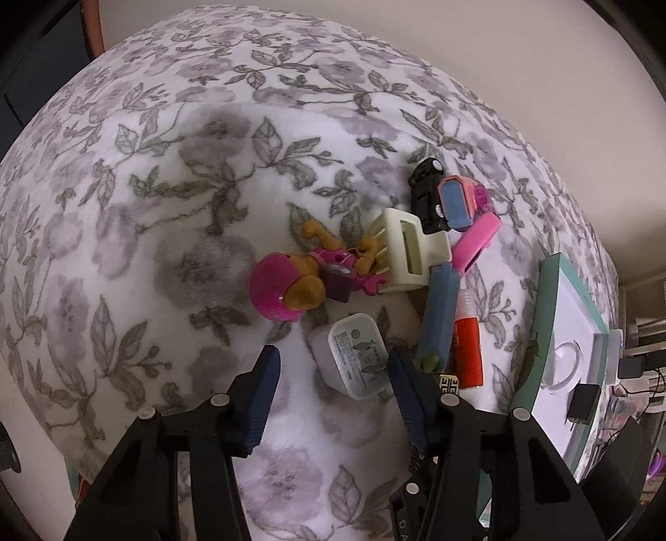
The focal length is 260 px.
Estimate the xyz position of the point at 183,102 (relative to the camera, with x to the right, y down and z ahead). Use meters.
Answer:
(-0.142, -0.175, 0.166)

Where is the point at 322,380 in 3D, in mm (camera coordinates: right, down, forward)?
(-6, 60, 155)

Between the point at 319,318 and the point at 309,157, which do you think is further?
the point at 309,157

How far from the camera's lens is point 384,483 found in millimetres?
146

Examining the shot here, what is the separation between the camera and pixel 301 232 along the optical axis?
0.159 meters

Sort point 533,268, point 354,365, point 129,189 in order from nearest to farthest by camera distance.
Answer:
point 354,365 → point 129,189 → point 533,268

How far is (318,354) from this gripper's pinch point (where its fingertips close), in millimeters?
18

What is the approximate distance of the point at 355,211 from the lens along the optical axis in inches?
7.37

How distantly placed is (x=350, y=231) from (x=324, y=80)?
0.198 metres

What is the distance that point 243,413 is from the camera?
0.224 feet

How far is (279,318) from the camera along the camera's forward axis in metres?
0.138

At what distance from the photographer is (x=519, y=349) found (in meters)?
0.200

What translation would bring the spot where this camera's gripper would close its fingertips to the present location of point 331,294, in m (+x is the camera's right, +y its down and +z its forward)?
(0.000, -0.030, 0.019)

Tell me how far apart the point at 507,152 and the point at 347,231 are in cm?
28.4

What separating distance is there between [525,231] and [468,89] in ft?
0.933

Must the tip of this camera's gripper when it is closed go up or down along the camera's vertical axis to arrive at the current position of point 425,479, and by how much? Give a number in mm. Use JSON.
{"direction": "down", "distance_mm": 69}

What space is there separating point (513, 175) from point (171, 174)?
0.386 metres

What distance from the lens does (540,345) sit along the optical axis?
18.3 centimetres

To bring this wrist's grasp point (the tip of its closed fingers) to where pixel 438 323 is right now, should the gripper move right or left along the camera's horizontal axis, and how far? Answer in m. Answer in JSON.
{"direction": "right", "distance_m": 0.065}

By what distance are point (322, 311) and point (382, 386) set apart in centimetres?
6.4

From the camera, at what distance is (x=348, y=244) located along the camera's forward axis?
0.180m

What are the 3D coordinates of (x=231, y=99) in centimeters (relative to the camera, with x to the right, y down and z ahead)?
(-9.9, -18.5, 19.0)

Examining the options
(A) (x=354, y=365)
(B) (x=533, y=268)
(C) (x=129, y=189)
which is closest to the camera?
(A) (x=354, y=365)

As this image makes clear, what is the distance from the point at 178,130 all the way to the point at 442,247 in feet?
0.796

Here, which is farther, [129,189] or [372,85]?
[372,85]

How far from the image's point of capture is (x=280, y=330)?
0.513 ft

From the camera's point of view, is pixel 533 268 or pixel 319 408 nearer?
pixel 319 408
